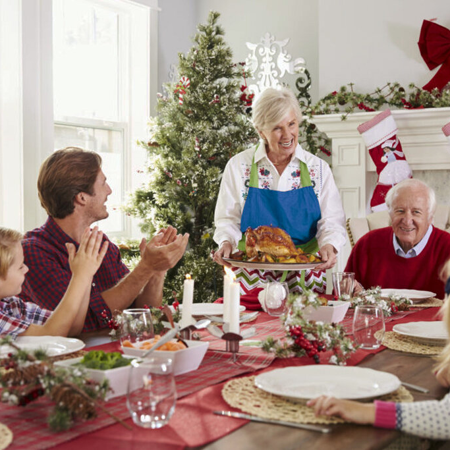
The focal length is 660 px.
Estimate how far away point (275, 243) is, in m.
2.447
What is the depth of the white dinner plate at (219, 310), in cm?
211.9
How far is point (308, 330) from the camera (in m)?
1.510
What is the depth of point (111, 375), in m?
1.206
